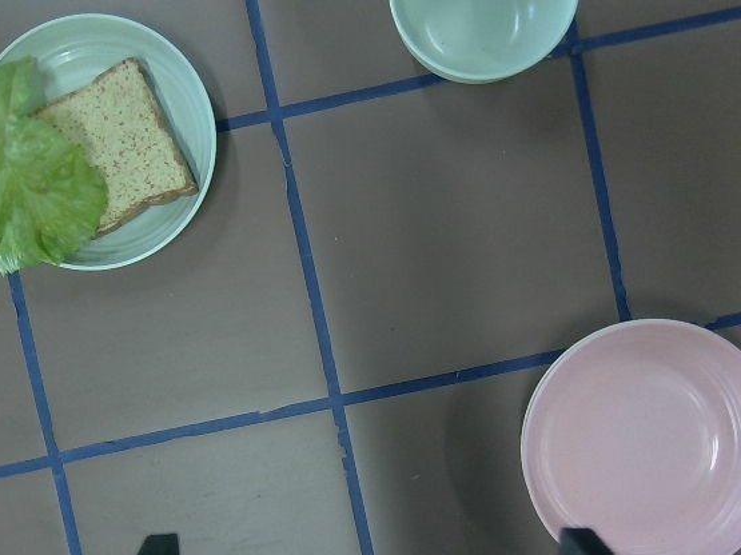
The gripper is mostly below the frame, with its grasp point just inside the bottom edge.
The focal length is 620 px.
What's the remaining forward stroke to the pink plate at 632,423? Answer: approx. 0.334 meters
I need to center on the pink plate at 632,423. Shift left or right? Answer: right
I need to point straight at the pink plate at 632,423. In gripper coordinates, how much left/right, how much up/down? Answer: 0.238 meters to the right / 0.062 meters down
